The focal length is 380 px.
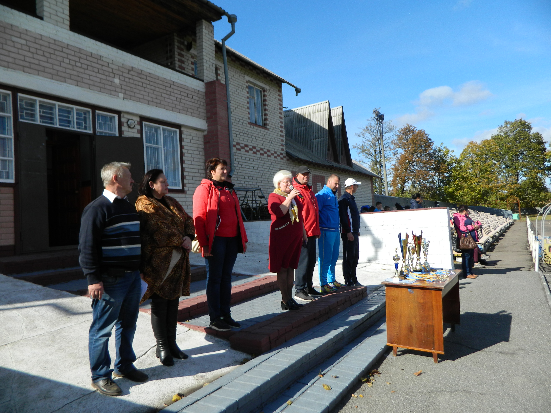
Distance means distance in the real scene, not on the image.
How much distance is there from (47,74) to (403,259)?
23.1ft

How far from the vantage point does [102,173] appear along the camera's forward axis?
2.92m

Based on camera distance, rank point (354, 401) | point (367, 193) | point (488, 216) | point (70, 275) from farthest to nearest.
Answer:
point (488, 216) > point (367, 193) > point (70, 275) > point (354, 401)

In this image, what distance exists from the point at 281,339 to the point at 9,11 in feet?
23.7

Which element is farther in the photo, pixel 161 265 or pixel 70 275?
pixel 70 275

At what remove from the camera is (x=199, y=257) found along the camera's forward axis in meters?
8.62

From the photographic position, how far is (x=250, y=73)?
14.3 m

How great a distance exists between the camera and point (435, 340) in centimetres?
382

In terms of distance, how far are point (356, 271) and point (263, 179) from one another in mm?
6324

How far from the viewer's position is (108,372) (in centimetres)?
279

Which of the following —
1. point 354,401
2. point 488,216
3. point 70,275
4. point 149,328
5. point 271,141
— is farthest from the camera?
point 488,216

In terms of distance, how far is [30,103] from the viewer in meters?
6.91

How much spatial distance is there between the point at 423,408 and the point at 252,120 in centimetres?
1251

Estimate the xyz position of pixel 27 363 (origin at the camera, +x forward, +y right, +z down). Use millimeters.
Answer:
(3074, -2000, 1265)

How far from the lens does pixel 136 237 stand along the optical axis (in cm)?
299

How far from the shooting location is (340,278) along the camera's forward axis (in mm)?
7656

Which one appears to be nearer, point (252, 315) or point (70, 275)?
point (252, 315)

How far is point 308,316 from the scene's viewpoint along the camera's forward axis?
4.36 m

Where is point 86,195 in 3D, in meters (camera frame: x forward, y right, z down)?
(8.16, -4.05, -0.23)

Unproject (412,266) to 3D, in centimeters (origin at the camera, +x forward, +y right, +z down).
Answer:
(484, 174, 76)

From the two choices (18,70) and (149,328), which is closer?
(149,328)

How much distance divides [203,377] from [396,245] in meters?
7.10

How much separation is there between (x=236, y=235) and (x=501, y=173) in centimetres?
6727
